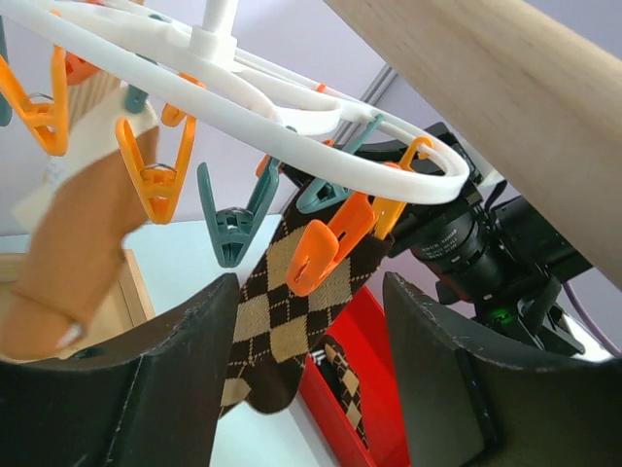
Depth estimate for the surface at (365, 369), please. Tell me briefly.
Seen from the camera, the surface at (365, 369) lies at a depth of 813 mm.
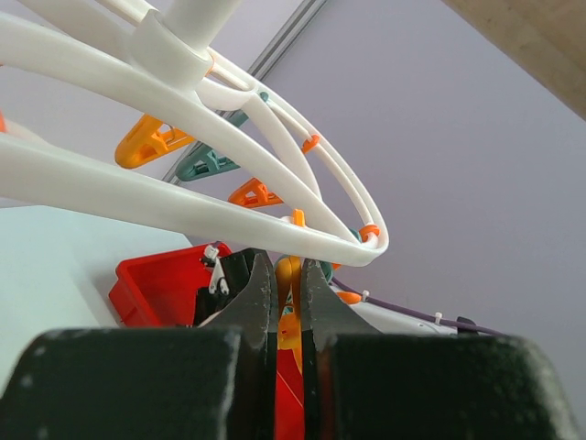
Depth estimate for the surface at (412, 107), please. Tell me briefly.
Seen from the camera, the surface at (412, 107) lies at a depth of 673 mm.
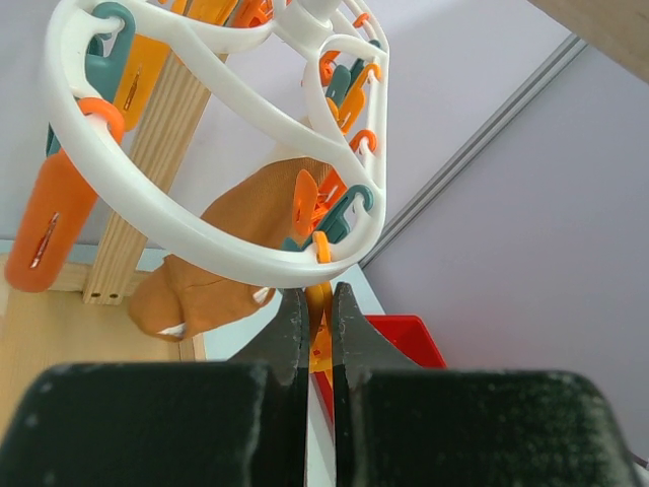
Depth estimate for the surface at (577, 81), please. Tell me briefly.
Seen from the camera, the surface at (577, 81) lies at a depth of 691 mm.
